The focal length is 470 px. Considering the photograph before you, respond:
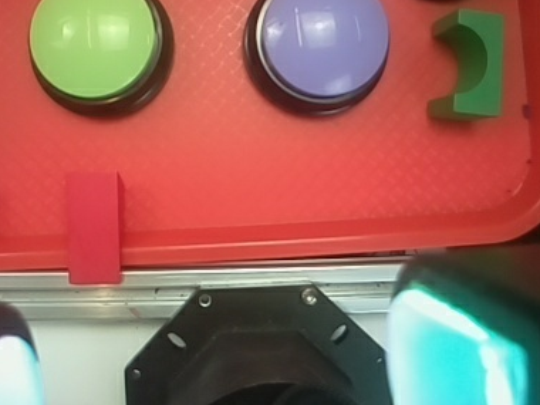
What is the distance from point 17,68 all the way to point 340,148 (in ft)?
0.689

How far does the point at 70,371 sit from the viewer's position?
28.7 cm

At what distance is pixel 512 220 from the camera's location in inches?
11.85

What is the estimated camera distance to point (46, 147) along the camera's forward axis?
11.00 inches

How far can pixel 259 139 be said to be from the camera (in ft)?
0.958

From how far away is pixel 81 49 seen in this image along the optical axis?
9.69 inches

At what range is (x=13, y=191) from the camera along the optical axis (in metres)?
0.279

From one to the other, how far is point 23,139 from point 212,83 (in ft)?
0.409

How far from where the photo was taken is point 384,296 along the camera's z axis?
301mm

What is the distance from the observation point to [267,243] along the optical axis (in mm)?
286

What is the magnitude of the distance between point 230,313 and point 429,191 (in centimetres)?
14.6

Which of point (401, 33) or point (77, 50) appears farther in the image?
point (401, 33)

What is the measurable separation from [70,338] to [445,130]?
270 mm

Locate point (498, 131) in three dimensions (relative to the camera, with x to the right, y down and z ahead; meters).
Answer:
(0.147, -0.045, 0.310)

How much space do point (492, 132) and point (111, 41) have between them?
9.57 inches

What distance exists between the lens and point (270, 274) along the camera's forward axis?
0.955ft

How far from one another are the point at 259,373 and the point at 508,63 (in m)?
0.248

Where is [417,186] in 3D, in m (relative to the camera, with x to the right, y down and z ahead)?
(0.093, -0.010, 0.305)

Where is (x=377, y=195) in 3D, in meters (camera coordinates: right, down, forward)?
(0.067, -0.004, 0.303)
